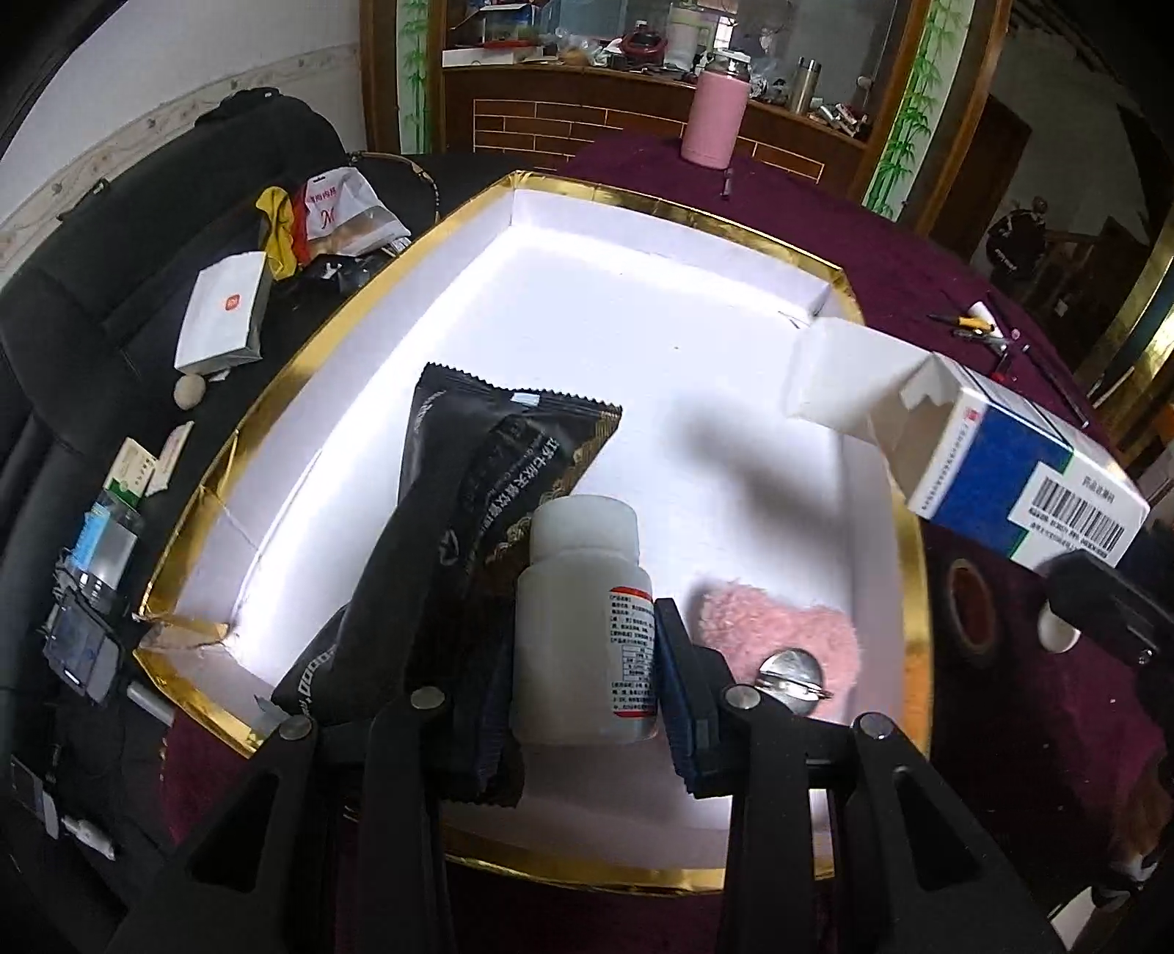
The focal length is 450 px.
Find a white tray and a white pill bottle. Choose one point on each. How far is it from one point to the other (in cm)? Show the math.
White tray: at (588, 294), depth: about 23.4 cm
White pill bottle: at (584, 624), depth: about 9.5 cm
Gap in the image plane: about 13.9 cm
Depth gap = 23.4 - 9.5 = 13.9 cm
Distance = sqrt(gap in the image plane^2 + depth gap^2) = sqrt(13.9^2 + 13.9^2) = 19.7 cm
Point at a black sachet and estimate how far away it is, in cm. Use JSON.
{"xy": [507, 470], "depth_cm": 11.8}
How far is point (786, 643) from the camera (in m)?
0.116
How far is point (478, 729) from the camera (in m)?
0.071
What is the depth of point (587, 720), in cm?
8.5
